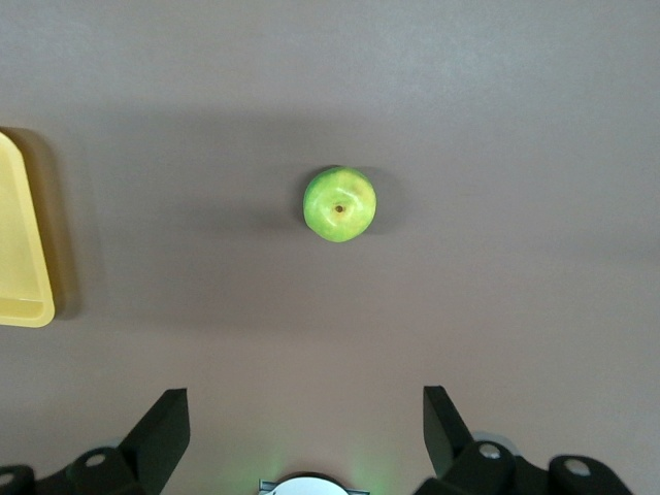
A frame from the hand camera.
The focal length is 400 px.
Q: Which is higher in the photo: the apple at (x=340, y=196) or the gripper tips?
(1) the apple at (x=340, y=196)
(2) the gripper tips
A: 1
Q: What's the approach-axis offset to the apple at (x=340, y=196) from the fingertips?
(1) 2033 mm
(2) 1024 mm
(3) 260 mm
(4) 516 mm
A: 3
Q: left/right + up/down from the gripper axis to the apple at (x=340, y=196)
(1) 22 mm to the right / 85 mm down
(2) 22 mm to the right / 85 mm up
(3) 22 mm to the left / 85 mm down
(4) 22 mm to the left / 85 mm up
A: 2
